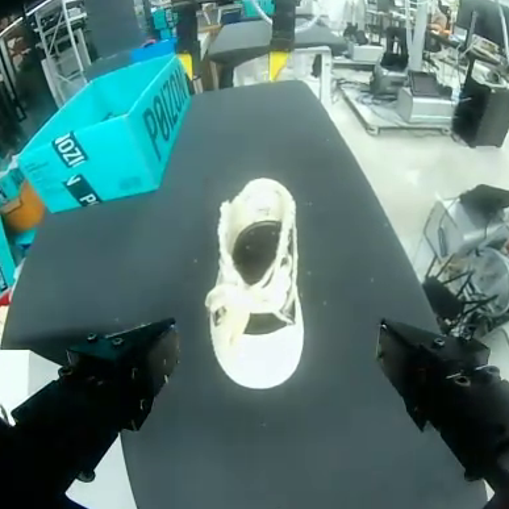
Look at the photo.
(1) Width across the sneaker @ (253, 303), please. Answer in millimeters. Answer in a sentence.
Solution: A grasp on the sneaker @ (253, 303) requires a jaw opening of about 74 mm.
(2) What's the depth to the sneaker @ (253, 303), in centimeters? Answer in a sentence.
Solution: The sneaker @ (253, 303) has a depth from the camera of 24 cm.
